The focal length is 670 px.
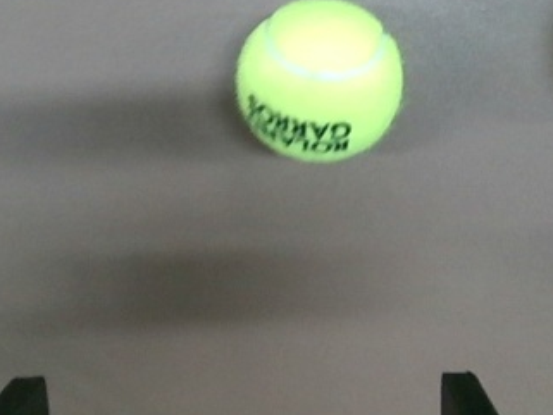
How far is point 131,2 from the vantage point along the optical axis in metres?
0.298

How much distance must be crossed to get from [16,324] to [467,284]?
0.220 metres

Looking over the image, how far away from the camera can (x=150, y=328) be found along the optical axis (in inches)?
13.08

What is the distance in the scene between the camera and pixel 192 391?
339 mm

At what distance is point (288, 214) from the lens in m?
0.318

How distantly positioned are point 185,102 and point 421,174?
0.116 meters

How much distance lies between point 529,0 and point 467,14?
29 mm

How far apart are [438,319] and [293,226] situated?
0.277ft

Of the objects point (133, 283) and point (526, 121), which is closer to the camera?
point (526, 121)

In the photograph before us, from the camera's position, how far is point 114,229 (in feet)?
1.054

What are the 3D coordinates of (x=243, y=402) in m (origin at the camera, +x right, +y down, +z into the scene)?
(-0.016, 0.096, 0.340)

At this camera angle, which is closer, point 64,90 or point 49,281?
point 64,90

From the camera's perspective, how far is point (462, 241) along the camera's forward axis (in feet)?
1.049

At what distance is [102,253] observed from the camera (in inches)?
12.76

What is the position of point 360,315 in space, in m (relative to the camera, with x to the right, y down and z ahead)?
(0.041, 0.052, 0.329)

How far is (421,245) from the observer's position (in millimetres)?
320

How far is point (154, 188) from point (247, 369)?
3.94 inches

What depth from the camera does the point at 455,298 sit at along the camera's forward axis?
32.6cm

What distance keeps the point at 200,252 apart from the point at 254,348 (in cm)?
5.5

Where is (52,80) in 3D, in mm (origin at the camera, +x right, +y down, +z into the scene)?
(-104, -59, 306)

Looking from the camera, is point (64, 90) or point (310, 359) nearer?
point (64, 90)
